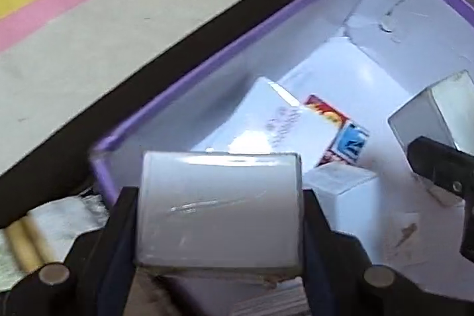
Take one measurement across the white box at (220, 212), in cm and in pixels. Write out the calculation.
True size ≈ 3.3 cm
Edges: (218, 272), (222, 153)
Apparent size = √((222 − 218)² + (272 − 153)²) = 119 px
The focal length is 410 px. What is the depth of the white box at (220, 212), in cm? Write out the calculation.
Distance = focal length × true size / apparent size = 410 × 3.3 / 119 = 11.4 cm
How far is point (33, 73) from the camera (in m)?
0.20
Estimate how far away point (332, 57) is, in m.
0.39
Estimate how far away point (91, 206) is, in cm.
17.4
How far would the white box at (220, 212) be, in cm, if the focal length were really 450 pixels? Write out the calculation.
Distance = focal length × true size / apparent size = 450 × 3.3 / 119 = 12.5 cm
